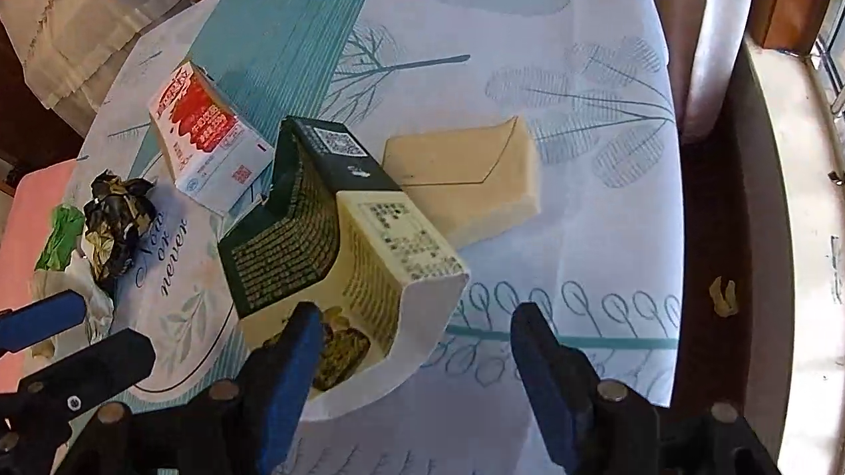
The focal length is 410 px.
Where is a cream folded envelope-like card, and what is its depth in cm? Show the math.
Location: (469, 172)
Opposite edges: (455, 129), (473, 243)
Span in pixels = √((473 − 455)² + (243 − 129)²) = 115 px
Real span ≈ 4.2 cm
Depth = focal length × real span / span in pixels = 410 × 4.2 / 115 = 15.0 cm
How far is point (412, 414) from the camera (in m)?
0.139
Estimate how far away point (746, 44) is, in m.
0.458
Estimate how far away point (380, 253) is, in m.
0.113
